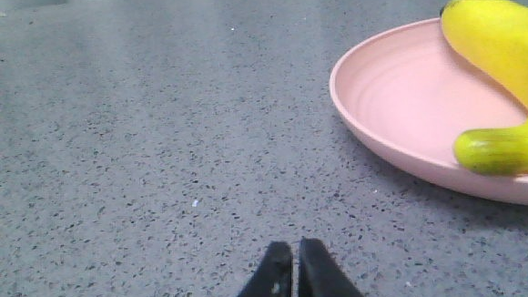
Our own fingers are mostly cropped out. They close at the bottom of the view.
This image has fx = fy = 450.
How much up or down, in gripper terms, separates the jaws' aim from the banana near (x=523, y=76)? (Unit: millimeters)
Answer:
From the hand camera's perspective, the banana near (x=523, y=76) is offset from the gripper centerline by 34 mm up.
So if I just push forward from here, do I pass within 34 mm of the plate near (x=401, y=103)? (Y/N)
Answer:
N
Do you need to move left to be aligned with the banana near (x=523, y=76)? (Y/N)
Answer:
N
